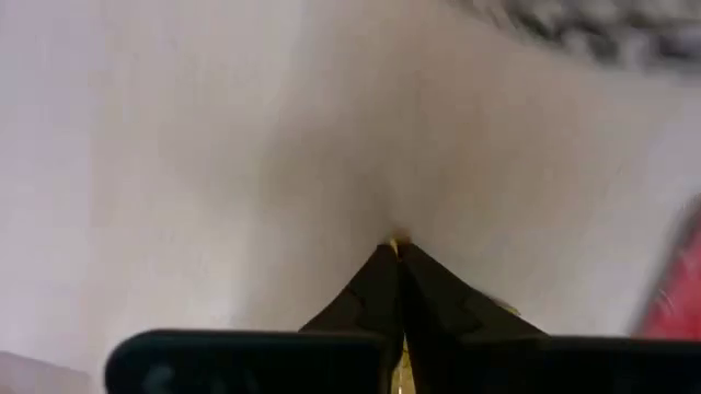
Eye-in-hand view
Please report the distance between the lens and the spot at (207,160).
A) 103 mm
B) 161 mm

A

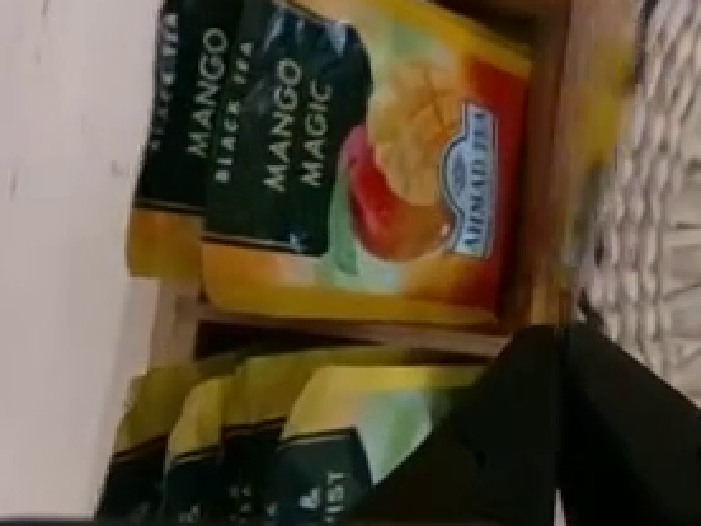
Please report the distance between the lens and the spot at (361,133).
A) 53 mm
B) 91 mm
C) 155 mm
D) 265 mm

C

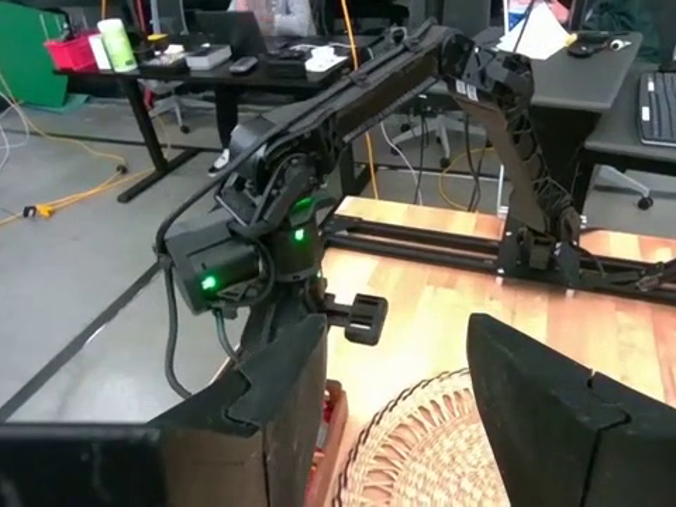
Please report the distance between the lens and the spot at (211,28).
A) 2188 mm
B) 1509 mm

A

